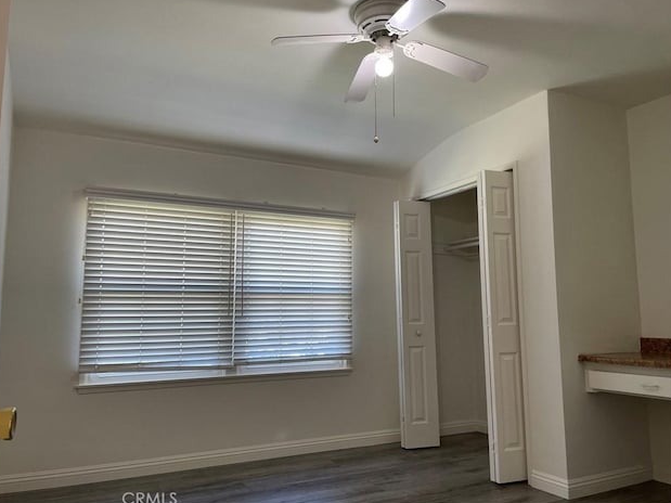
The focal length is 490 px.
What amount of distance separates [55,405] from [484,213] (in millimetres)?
3311

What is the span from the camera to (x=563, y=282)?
3296 mm

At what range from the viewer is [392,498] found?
3.17 m

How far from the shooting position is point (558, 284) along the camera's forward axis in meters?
3.28

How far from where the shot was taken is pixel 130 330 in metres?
3.67

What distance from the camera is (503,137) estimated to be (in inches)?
147

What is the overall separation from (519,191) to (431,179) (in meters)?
1.02

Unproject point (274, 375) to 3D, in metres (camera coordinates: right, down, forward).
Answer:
(-0.51, 1.03, 4.12)

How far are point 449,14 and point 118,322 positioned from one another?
3.01 metres

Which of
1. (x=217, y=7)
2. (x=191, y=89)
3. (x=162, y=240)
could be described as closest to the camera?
(x=217, y=7)

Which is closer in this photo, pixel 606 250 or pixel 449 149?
pixel 606 250

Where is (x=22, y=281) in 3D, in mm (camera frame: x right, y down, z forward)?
(-2173, 206, 3406)

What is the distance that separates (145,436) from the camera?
365 centimetres

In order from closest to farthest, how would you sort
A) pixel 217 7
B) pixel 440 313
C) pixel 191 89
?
pixel 217 7 < pixel 191 89 < pixel 440 313

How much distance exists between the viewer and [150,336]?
373 cm

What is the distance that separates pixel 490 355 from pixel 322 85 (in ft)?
7.13

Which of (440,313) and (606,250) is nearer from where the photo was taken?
(606,250)

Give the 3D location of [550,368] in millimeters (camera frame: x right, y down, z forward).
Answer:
(1418, 770, 3285)

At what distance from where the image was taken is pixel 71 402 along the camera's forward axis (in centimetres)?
347

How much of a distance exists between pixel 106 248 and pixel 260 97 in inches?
63.3

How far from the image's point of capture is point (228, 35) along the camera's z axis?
2619mm

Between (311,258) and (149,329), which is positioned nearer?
(149,329)

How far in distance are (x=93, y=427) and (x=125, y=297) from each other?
0.94 meters
